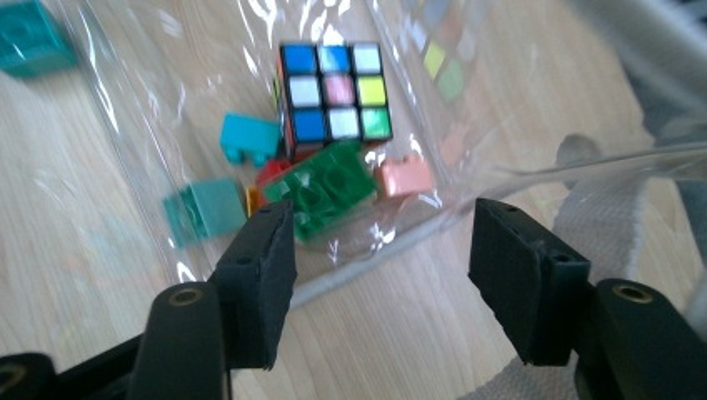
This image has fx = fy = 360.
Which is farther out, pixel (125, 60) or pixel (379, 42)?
pixel (379, 42)
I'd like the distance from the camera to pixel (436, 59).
about 11.0 inches
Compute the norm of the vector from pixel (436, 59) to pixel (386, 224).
about 5.3 inches
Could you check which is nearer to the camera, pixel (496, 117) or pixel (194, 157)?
pixel (194, 157)
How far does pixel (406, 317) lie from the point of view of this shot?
about 9.9 inches
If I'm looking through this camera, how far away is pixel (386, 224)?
about 9.9 inches
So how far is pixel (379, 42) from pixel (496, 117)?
about 4.3 inches
